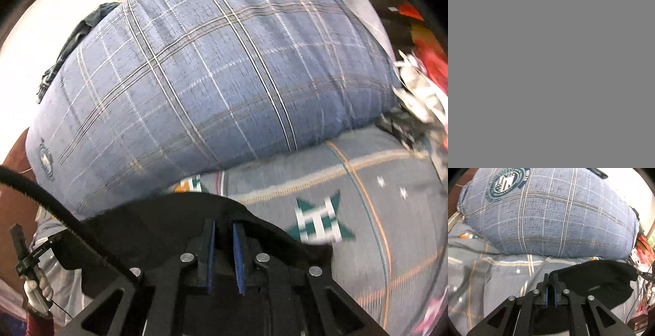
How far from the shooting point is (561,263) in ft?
1.003

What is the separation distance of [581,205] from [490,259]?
0.396m

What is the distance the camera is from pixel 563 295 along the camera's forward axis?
78 mm

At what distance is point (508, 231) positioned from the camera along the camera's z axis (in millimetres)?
244

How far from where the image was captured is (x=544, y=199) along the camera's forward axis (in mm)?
219

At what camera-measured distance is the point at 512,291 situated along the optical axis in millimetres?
177

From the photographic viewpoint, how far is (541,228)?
26.7cm

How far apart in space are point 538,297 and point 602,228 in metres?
0.397

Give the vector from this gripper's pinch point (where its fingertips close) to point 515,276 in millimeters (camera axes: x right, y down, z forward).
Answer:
(-108, 33, 90)

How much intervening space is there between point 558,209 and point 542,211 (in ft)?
0.188

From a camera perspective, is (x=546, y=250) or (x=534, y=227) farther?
(x=546, y=250)

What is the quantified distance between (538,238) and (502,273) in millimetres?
176

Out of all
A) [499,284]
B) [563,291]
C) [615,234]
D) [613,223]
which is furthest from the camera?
[615,234]

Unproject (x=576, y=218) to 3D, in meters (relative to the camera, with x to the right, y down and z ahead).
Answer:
(0.099, -0.140, 0.274)

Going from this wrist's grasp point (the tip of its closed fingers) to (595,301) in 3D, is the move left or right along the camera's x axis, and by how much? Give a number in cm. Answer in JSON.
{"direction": "right", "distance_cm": 4.5}

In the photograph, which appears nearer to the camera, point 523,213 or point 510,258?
point 523,213

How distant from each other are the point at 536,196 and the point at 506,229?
15.3cm

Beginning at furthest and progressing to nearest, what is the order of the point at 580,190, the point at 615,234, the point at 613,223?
the point at 615,234 > the point at 613,223 > the point at 580,190

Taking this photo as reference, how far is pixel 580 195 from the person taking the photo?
23.1cm

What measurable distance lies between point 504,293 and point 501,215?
0.813 ft

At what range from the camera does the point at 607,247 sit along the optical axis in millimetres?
390

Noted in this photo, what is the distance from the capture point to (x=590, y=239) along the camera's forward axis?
1.094 ft

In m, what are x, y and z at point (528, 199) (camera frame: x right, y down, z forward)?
(-0.074, -0.180, 0.209)

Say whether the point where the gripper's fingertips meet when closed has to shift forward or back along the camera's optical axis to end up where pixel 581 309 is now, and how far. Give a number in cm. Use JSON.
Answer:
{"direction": "back", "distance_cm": 7.7}

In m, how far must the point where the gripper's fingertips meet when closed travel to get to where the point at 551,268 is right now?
0.145

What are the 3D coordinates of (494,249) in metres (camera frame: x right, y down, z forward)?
(-0.221, -0.019, 0.254)
